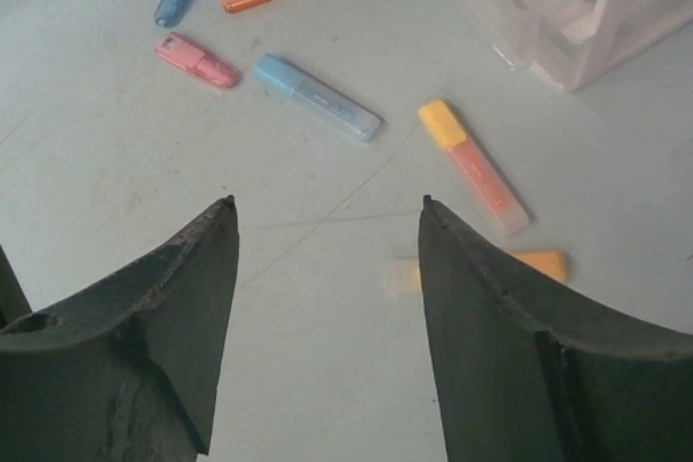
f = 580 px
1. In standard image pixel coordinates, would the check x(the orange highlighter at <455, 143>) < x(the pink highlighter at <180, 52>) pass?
No.
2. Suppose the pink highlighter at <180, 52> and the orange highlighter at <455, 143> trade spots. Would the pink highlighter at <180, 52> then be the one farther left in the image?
No.
